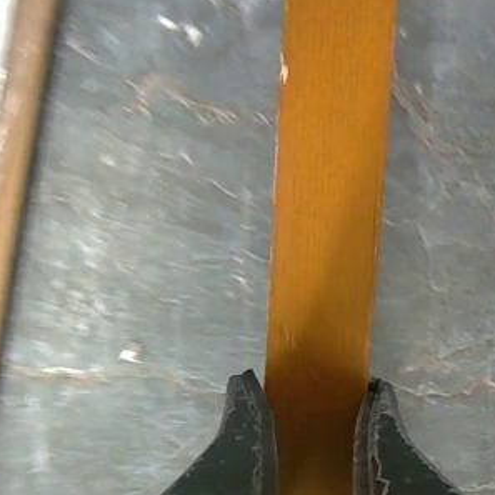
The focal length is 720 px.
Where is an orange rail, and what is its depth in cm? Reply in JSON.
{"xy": [334, 162], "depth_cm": 12.8}
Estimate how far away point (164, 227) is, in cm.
16.6
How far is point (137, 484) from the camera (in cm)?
17.9
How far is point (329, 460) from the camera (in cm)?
13.5
